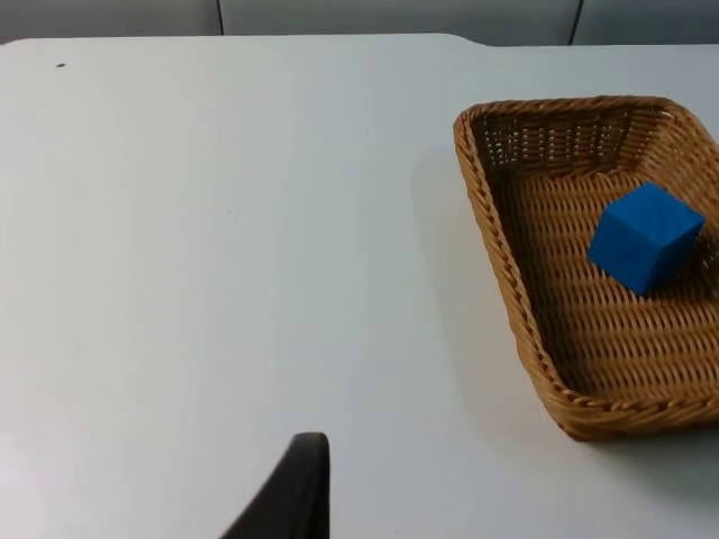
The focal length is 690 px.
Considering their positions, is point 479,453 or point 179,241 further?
point 179,241

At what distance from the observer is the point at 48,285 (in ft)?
1.675

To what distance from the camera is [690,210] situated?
484 mm

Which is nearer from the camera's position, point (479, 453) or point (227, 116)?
point (479, 453)

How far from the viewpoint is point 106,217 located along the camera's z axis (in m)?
0.559

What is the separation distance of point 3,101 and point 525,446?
568 millimetres

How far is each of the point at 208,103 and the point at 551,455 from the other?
0.452m

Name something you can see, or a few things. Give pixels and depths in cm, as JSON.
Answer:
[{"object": "basket", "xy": [503, 261], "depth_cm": 45.1}, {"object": "blue cube", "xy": [645, 237], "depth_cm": 46.7}]

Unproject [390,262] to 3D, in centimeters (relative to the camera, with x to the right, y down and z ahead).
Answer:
(2.1, -1.5, 53.3)

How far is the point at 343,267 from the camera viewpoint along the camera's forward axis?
52.9cm

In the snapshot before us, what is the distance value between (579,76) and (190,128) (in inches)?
15.45

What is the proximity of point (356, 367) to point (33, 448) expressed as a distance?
0.207 m

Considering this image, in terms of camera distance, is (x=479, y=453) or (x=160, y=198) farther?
(x=160, y=198)

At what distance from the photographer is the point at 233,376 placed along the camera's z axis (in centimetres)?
46.2

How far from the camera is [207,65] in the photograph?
2.328ft

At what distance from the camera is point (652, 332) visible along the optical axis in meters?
0.479

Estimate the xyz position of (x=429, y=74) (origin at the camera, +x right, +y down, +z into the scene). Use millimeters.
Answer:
(68, -212, 707)

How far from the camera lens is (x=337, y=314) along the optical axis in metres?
0.498
